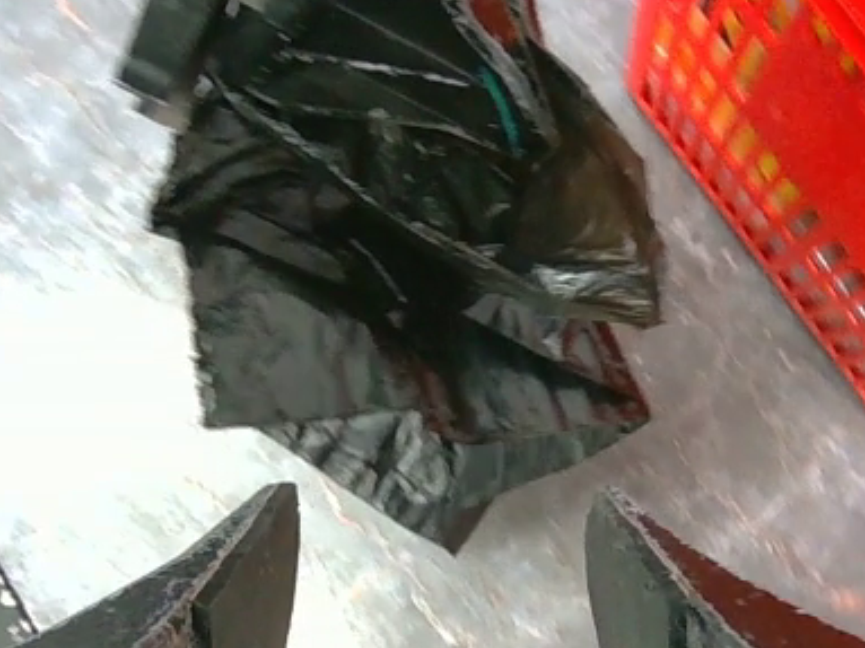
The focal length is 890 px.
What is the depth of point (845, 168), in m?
0.322
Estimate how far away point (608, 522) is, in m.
0.132
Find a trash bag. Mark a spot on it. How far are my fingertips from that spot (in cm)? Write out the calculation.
Where the fingertips would meet: at (439, 507), depth ≈ 14.9 cm
Trash bag: at (403, 206), depth ≈ 21.1 cm
Ahead = object depth − fingertip depth = 21.1 − 14.9 = 6.2 cm
Right of the fingertips ≈ -1.0 cm
Down from the fingertips ≈ -6.4 cm
Total distance = √(ahead² + right² + down²) = √(6.2² + (-1.0)² + (-6.4)²) = 9.0 cm
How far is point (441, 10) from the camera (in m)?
0.178
